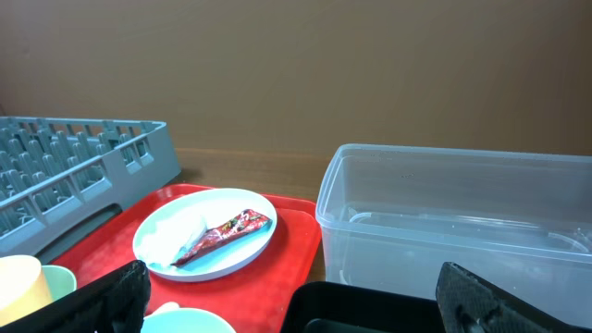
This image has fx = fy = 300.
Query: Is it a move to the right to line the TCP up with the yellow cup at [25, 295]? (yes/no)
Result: No.
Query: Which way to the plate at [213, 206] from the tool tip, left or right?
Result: I'd say left.
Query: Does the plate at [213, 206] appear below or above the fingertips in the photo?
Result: In the photo, the plate at [213, 206] is above the fingertips.
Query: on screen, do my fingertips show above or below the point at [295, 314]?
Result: In the picture, the fingertips are above the point at [295, 314].
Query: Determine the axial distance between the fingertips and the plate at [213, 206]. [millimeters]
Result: 322 mm more.
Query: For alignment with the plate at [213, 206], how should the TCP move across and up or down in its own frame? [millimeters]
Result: Move 126 mm left and 179 mm down.
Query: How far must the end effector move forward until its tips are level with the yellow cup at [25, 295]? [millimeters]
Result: 89 mm more.
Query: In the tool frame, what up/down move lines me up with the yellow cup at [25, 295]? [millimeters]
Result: It's 109 mm down.
